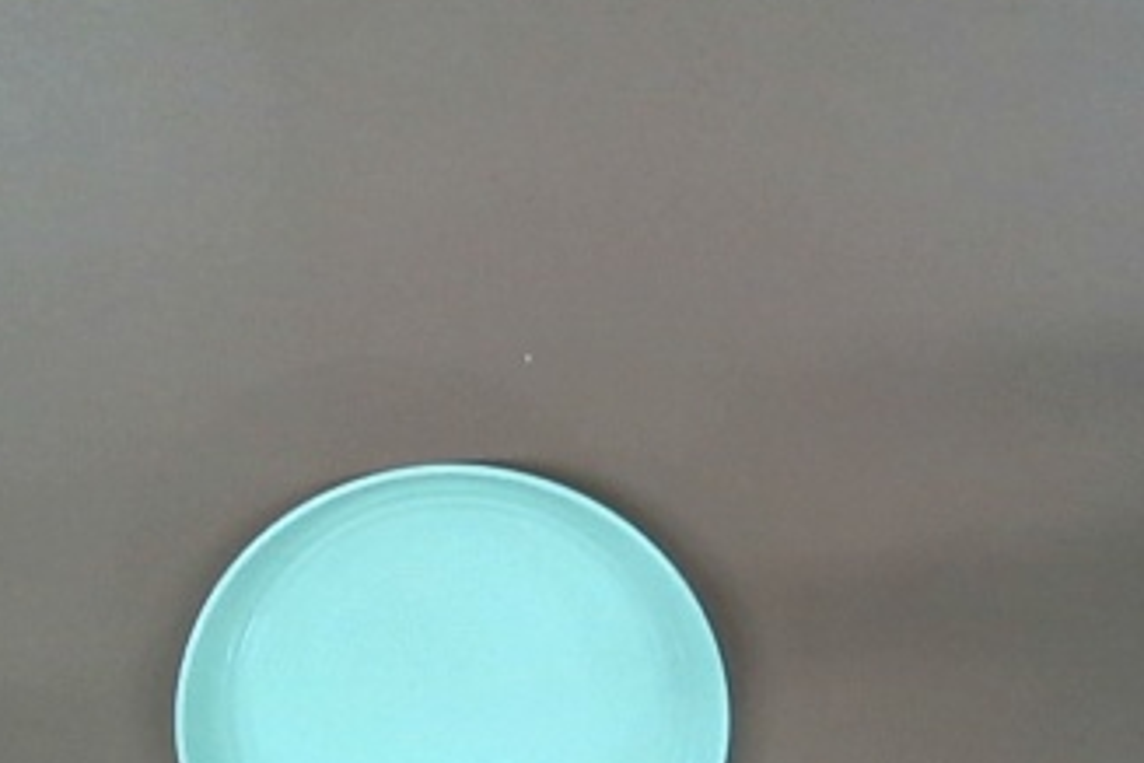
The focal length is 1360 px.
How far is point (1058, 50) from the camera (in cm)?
46.5
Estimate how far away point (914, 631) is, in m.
0.509
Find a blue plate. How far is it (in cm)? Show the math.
Location: (456, 705)
Endpoints: (176, 721), (725, 721)
Apparent size = 725 - 176 = 549 px
Physical size: about 19.8 cm
Depth = focal length * physical size / apparent size = 1360 * 19.8 / 549 = 49.0 cm
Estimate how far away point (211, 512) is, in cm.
49.0
